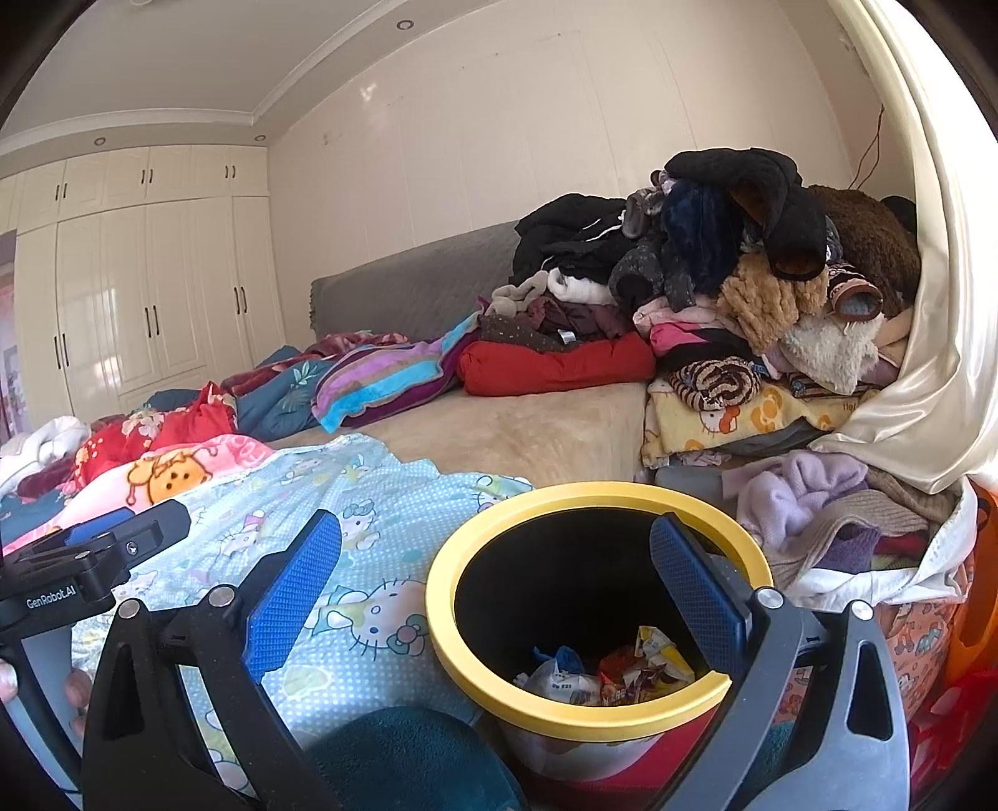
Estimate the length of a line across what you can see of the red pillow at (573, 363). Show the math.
True size: about 52.6 cm
Edges: (457, 370), (654, 359)
Size in the image = sqrt((654 - 457)^2 + (370 - 359)^2) = 197 px
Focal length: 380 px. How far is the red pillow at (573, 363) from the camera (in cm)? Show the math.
Distance from the camera = focal length * true size / size in the image = 380 * 52.6 / 197 = 101.5 cm
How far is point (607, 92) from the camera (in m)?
1.31
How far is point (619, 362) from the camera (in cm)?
92.7
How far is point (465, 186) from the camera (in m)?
1.82
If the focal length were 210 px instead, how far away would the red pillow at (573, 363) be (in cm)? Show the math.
Distance from the camera = focal length * true size / size in the image = 210 * 52.6 / 197 = 56.1 cm
